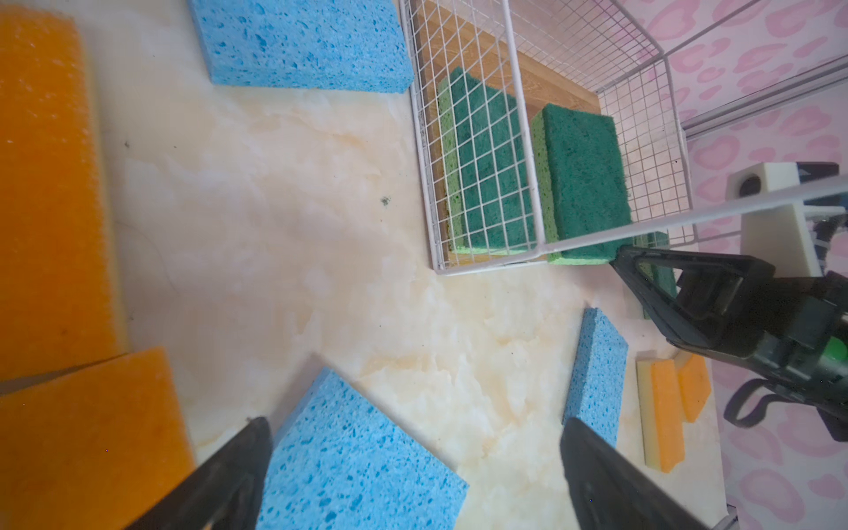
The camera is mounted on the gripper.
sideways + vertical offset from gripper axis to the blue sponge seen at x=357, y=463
That's 0.027 m left and 0.064 m down.

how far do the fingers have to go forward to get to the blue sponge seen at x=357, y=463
0.031 m in the pointing direction.

